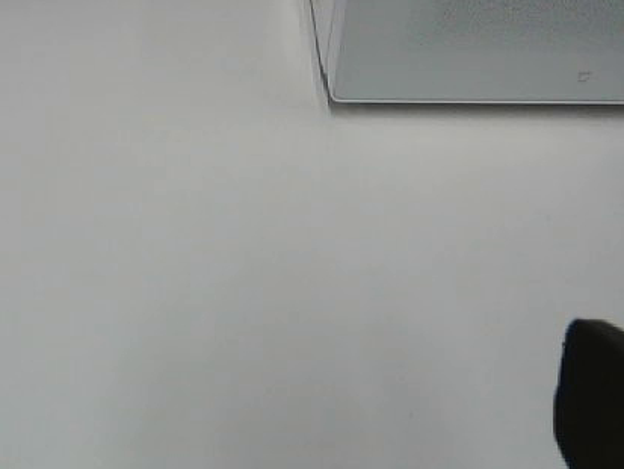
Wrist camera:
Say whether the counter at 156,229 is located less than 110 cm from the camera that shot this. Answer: Yes.
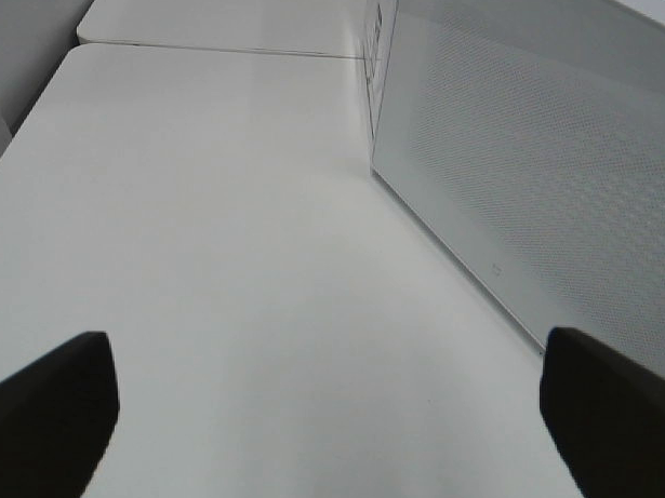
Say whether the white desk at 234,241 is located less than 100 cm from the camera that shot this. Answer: Yes.
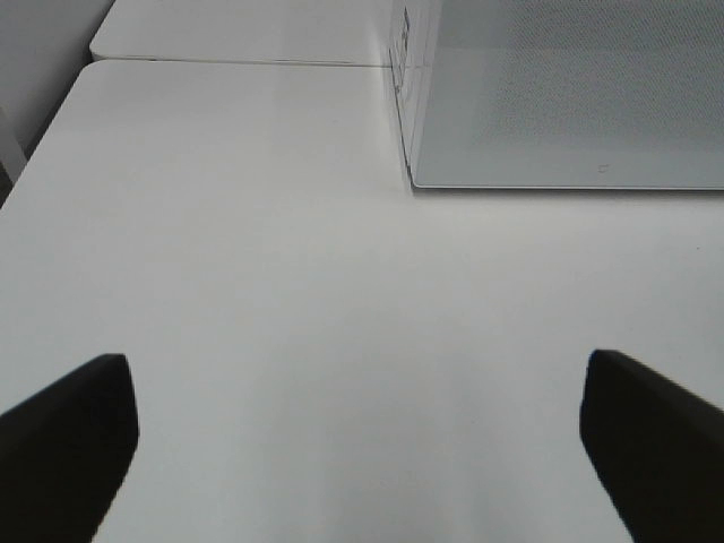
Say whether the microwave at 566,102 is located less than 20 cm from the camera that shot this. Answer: No.
